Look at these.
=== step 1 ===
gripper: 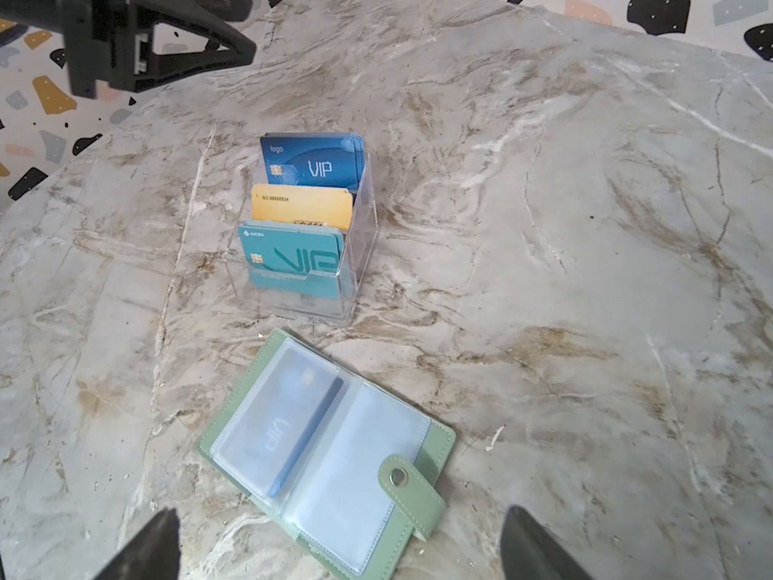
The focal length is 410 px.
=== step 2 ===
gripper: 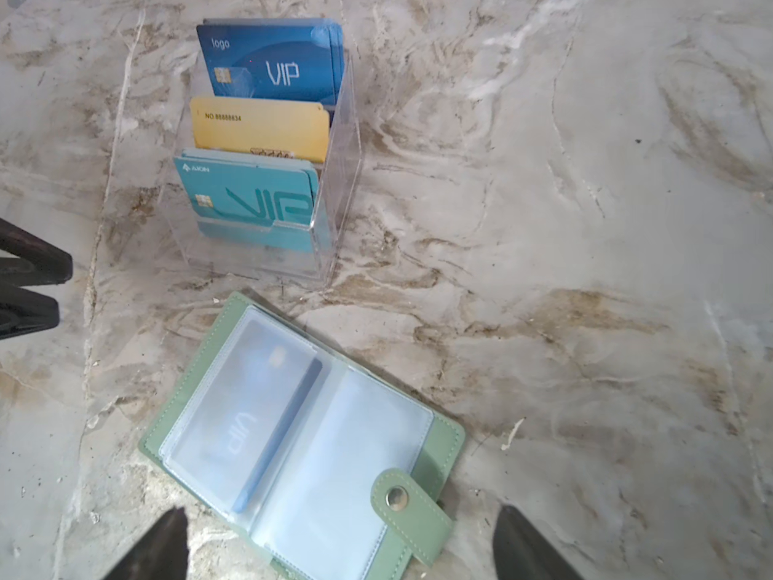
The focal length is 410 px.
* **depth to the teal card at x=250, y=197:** 25 centimeters
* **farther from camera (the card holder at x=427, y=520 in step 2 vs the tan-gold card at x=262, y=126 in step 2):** The tan-gold card
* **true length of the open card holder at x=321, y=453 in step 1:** 17 centimeters
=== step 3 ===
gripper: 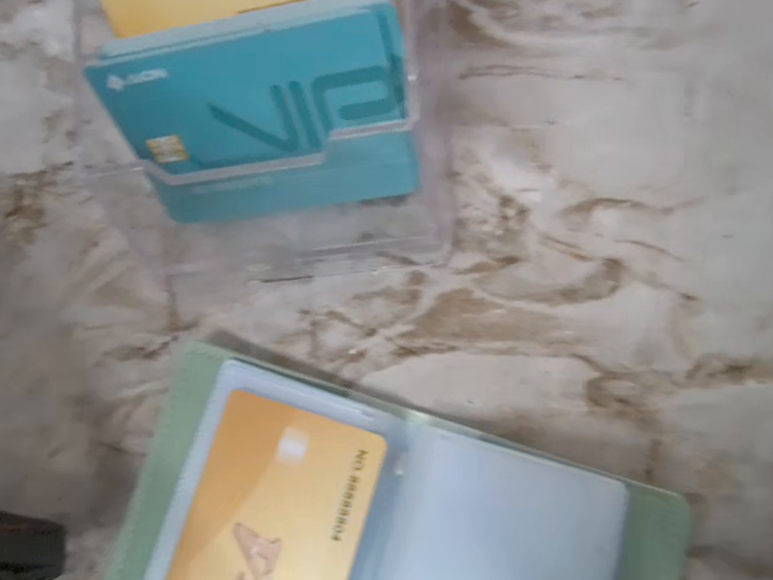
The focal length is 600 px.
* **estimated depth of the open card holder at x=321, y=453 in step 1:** 27 centimeters
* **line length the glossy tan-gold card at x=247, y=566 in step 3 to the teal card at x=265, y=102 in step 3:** 12 centimeters
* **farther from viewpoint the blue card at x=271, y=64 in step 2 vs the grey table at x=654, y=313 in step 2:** The blue card
